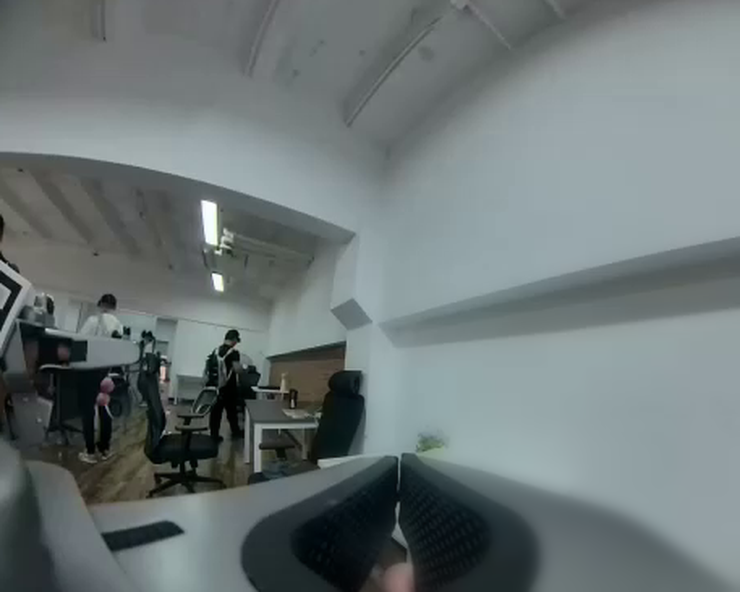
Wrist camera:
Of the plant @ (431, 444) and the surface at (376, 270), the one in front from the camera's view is the plant @ (431, 444).
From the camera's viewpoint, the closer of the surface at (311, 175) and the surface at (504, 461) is the surface at (504, 461).
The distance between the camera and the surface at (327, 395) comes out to 1.64 metres.
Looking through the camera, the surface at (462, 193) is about 1.15 metres away.
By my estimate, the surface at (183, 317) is 5.49 metres from the camera.
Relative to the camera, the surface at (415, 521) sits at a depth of 0.08 metres.
